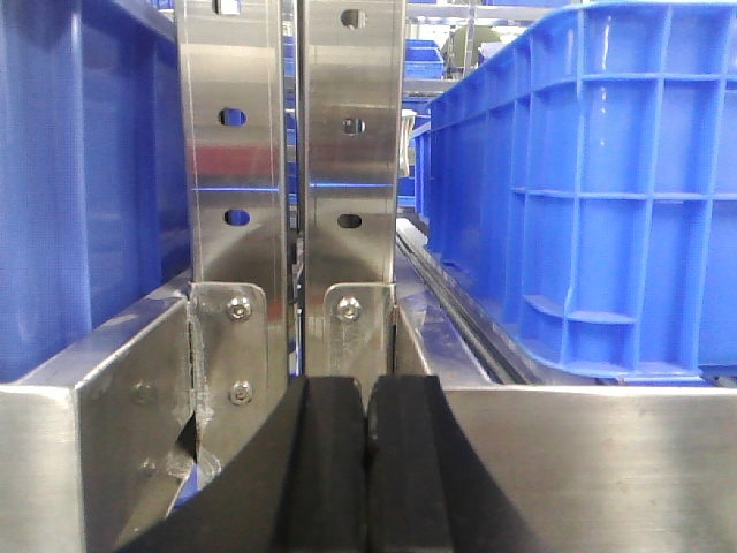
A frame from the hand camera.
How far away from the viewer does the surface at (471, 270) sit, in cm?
Looks like 42.3 cm.
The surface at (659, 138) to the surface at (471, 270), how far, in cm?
Close to 19.5 cm.
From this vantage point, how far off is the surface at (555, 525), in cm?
It's about 19.3 cm away.
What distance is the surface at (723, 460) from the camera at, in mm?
Depth: 199 mm.
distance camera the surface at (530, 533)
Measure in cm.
7.0 cm or so.
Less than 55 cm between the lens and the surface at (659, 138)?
yes
